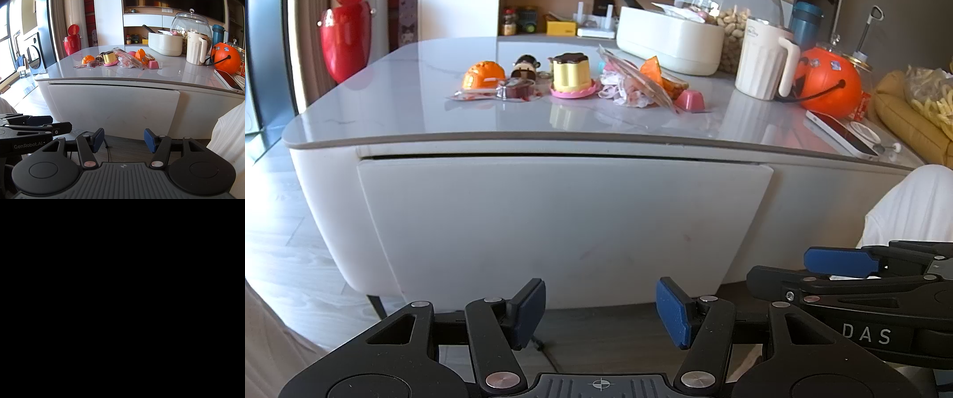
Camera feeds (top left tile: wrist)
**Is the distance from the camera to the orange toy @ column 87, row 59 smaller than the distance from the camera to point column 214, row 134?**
No

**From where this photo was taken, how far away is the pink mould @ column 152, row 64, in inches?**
13.3 inches

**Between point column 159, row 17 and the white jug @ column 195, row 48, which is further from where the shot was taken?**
Point column 159, row 17

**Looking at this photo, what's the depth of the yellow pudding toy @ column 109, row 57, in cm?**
36.3 centimeters

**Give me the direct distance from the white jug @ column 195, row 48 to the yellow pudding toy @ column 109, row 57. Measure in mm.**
333 millimeters

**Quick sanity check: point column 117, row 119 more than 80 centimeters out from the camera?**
No

